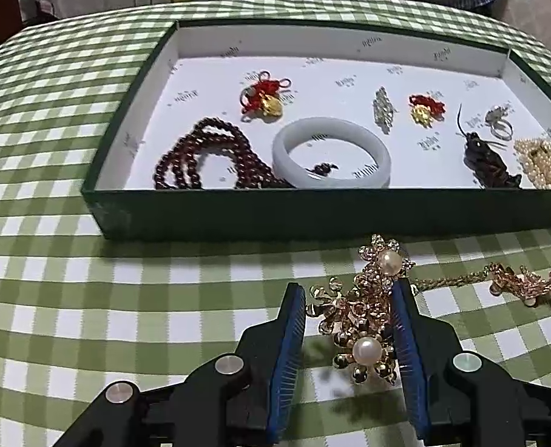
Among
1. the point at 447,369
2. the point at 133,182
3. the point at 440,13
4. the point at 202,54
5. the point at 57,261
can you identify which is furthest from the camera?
the point at 440,13

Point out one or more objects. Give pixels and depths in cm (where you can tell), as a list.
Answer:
- pearl string (545,162)
- pale jade bangle (332,159)
- round table (11,281)
- dark pendant (487,159): 21.0 cm
- green tray (247,214): 16.5 cm

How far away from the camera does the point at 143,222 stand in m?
0.169

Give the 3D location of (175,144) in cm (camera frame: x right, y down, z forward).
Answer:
(-6.1, -4.5, 21.3)

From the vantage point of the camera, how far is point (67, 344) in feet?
0.472

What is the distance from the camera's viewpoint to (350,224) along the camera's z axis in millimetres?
173

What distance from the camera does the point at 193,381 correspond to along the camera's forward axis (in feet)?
0.258

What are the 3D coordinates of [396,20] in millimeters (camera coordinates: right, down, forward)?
(136, -243, 380)

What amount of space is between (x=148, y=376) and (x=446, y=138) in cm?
23.7

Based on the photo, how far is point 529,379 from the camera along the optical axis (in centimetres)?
13.0

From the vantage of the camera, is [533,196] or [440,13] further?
[440,13]

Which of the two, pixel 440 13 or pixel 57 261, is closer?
pixel 57 261

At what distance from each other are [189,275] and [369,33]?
262 mm

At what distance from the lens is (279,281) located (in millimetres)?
168

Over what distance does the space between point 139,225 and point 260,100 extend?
0.401 ft

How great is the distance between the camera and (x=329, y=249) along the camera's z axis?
7.10 inches

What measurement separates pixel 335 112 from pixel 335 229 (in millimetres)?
114

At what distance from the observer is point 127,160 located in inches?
8.16
